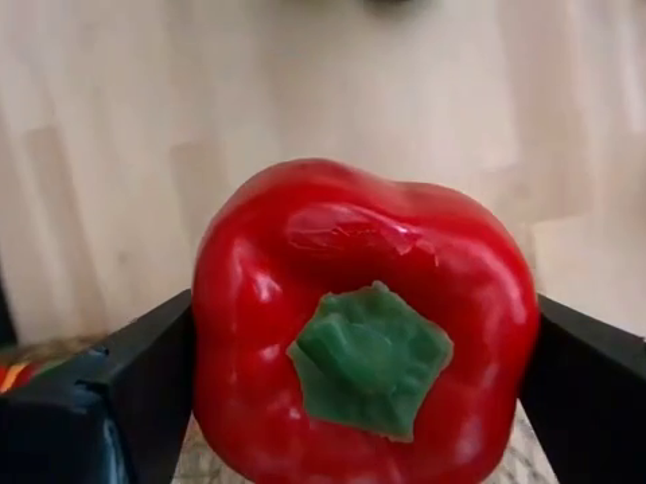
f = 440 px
[request] Could you figure out which of the red bell pepper at <364, 323> and the spot at pixel <104, 174> is farther away?
Options: the red bell pepper at <364, 323> | the spot at pixel <104, 174>
[reply] the spot at pixel <104, 174>
[request] How far is the spot at pixel <316, 370> to the spot at pixel <374, 35>?
Options: 32 centimetres | 23 centimetres
[reply] 32 centimetres
[request] Which one's further back, the spot at pixel <316, 370> or the spot at pixel <439, 93>?
Options: the spot at pixel <316, 370> | the spot at pixel <439, 93>
[reply] the spot at pixel <439, 93>
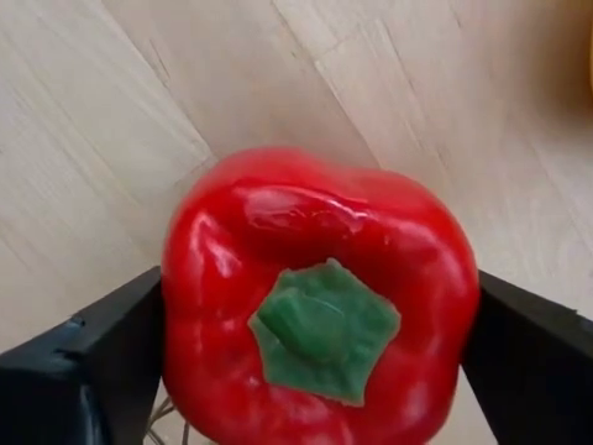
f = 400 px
[request] Could you figure out which of the spot at pixel <416, 79> and the spot at pixel <363, 235> is farther away?
Options: the spot at pixel <363, 235> | the spot at pixel <416, 79>
[reply] the spot at pixel <416, 79>
[request] How far is the red bell pepper at <319, 297> to the spot at pixel <404, 47>?
Options: 5 centimetres | 10 centimetres
[reply] 10 centimetres
[request] Which one's further back, the spot at pixel <269, 242> or the spot at pixel <524, 87>?
Options: the spot at pixel <269, 242> | the spot at pixel <524, 87>
[reply] the spot at pixel <524, 87>
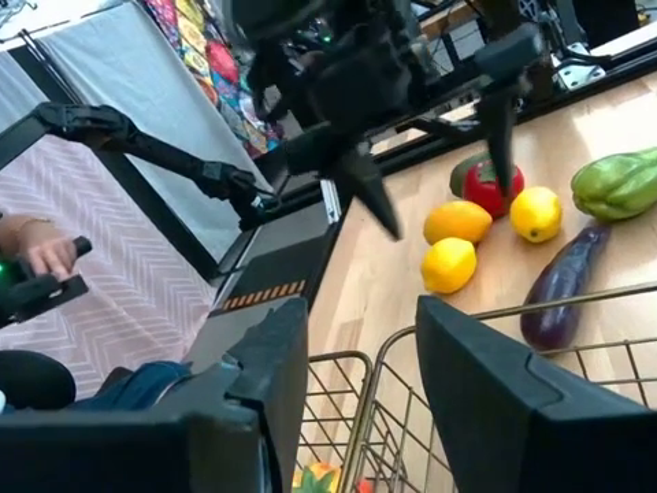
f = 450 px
[request] Could you figure out which of the eggplant at <568, 282> and the spot at pixel <642, 52> is farther away?
Options: the eggplant at <568, 282> | the spot at pixel <642, 52>
[reply] the spot at pixel <642, 52>
[request] How far is the eggplant at <568, 282> to the spot at pixel <119, 25>?
Options: 343 centimetres | 53 centimetres | 99 centimetres | 184 centimetres
[reply] 343 centimetres
[request] Which one's further back, the spot at pixel <401, 140> or the spot at pixel <185, 25>?
Options: the spot at pixel <185, 25> | the spot at pixel <401, 140>
[reply] the spot at pixel <185, 25>
